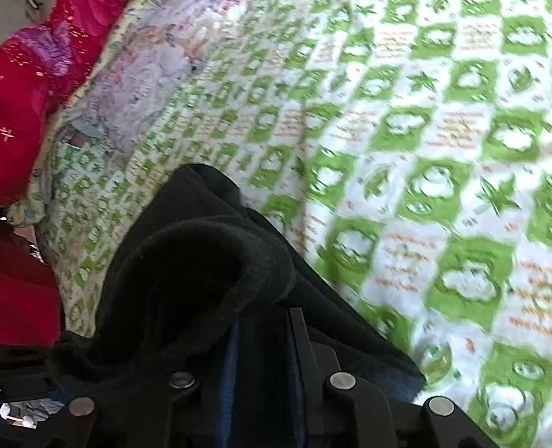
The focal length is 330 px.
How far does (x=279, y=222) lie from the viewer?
243 millimetres

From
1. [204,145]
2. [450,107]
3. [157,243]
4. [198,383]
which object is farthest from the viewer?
[204,145]

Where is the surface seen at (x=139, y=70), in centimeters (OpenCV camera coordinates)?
(-24.6, -28.2, 51.3)

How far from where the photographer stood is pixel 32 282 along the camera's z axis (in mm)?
530

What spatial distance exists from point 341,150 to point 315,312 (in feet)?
0.449

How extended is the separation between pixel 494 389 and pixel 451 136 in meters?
0.146

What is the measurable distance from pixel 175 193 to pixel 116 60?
52.2cm

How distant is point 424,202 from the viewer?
0.173m

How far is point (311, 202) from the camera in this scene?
22.4 cm

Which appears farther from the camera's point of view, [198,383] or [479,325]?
[479,325]

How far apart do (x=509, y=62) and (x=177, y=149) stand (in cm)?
40.7

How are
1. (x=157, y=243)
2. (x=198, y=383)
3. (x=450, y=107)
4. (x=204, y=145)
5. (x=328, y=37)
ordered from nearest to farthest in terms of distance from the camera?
(x=198, y=383)
(x=157, y=243)
(x=450, y=107)
(x=328, y=37)
(x=204, y=145)

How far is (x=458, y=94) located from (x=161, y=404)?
0.236 meters

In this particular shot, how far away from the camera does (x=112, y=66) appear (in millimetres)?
558

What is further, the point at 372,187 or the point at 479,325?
the point at 372,187

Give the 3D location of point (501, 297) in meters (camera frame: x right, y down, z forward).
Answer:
(0.104, 0.033, 0.122)

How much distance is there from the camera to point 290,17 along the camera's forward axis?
0.369 meters

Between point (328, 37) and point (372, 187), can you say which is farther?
point (328, 37)

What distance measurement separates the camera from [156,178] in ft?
1.447

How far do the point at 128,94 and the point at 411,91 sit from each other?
49.0cm

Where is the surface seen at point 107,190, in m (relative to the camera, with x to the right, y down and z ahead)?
(-0.292, -0.060, 0.515)

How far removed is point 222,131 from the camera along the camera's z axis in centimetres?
37.6

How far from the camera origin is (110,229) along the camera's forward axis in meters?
0.457
